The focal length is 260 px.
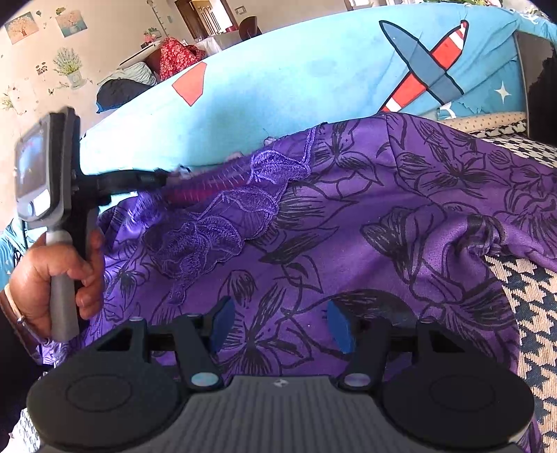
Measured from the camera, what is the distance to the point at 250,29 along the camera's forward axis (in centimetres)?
172.8

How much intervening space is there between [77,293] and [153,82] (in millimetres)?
2017

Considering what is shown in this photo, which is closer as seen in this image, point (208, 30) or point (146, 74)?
point (146, 74)

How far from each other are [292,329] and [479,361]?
0.125 metres

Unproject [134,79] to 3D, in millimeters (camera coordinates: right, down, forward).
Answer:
(-1102, -1229, 1455)

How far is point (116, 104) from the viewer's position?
1.494 metres

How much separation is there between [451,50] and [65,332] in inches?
20.06

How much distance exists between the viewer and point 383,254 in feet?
0.524

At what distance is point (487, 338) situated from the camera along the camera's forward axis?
0.299ft

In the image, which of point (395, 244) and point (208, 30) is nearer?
point (395, 244)

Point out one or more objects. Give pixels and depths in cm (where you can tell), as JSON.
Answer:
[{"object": "houndstooth sofa cover", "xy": [522, 296]}, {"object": "purple floral blouse", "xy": [366, 216], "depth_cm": 18.5}]

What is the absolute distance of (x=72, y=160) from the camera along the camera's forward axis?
0.470 ft

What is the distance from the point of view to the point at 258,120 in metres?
0.307

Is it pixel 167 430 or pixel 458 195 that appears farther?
pixel 458 195

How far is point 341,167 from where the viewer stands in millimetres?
228

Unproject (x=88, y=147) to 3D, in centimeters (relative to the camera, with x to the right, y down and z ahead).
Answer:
(-37.4, -18.4, 37.8)

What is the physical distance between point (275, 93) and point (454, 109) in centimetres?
22.9

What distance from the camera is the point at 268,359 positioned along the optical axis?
157mm
